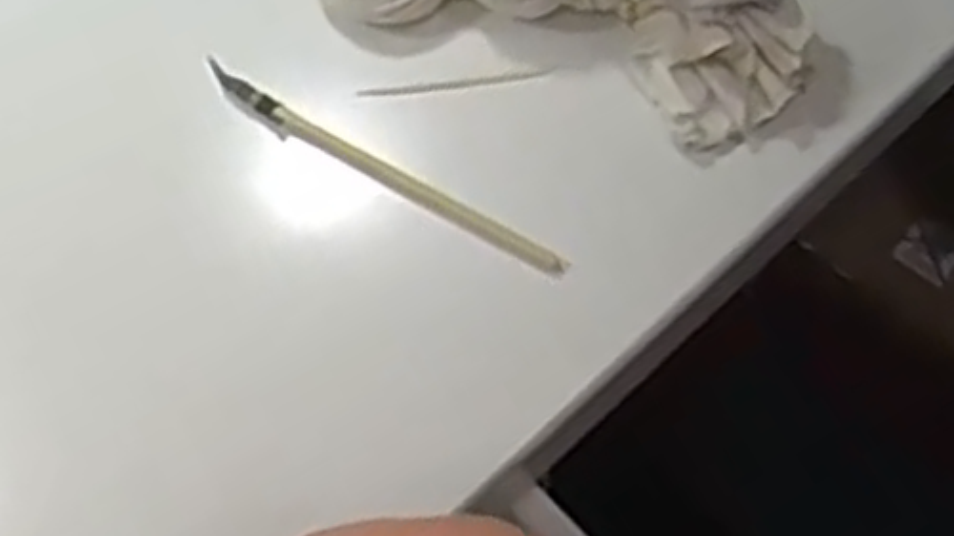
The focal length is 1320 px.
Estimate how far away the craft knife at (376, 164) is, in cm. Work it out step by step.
Edge pixels: (214, 78), (560, 276)
Real size across the view ≈ 12.1 cm
Apparent size = √((560 − 214)² + (276 − 78)²) = 399 px
Depth = focal length × real size / apparent size = 1320 × 12.1 / 399 = 40.0 cm
